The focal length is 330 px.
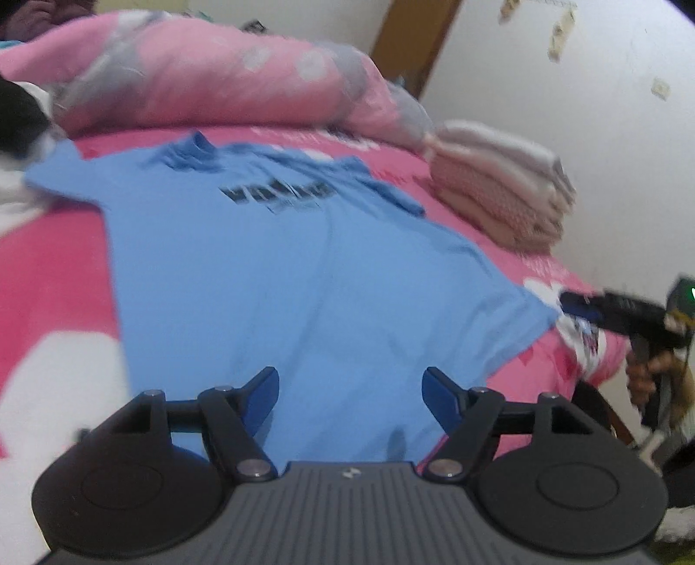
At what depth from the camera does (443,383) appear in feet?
0.40

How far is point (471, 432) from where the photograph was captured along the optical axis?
0.244 feet

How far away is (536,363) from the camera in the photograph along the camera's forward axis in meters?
0.30

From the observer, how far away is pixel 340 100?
78.4 cm

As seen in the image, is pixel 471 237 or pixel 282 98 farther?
pixel 282 98

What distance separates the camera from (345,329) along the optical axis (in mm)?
252

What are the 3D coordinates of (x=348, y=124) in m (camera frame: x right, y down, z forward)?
(-0.004, -0.534, 0.898)

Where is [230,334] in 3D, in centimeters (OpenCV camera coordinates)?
(-8.1, 2.4, 21.0)

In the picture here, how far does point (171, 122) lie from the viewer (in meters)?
0.52

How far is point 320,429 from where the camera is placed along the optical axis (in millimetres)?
177

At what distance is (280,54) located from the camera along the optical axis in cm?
60.7

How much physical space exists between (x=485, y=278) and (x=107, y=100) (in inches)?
27.88

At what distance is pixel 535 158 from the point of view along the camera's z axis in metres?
0.48

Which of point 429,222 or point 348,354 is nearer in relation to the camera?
point 348,354

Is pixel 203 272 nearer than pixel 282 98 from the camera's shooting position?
Yes

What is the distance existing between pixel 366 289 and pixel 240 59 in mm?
613

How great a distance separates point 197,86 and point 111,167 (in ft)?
0.94

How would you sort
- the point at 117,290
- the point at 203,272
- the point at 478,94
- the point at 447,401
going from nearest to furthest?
1. the point at 447,401
2. the point at 117,290
3. the point at 203,272
4. the point at 478,94

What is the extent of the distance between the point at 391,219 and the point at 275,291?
10.26 inches

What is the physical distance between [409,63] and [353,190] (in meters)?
2.16

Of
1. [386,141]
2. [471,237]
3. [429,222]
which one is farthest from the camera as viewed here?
[386,141]

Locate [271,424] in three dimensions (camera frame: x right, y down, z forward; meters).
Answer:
(-0.044, 0.071, 0.169)

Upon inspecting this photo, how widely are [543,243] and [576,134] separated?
3.371 ft
